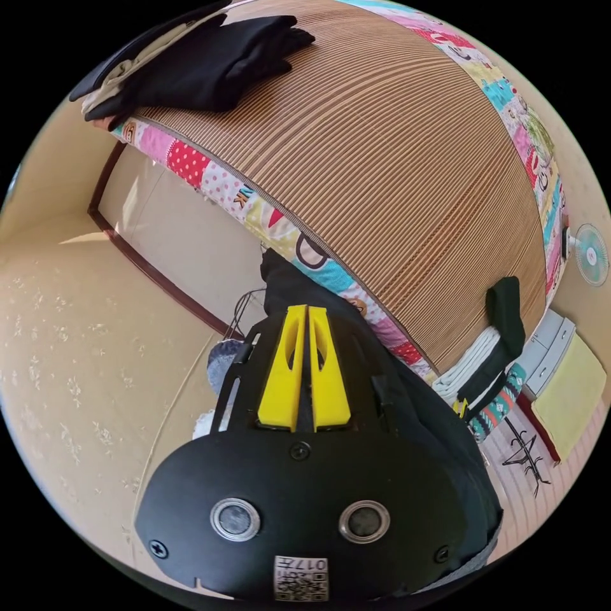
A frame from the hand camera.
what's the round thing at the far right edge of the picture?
it's an electric fan.
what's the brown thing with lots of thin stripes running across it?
it's a woven mat covering the bed.
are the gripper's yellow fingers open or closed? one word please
closed
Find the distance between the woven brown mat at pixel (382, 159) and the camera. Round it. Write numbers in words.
nine inches
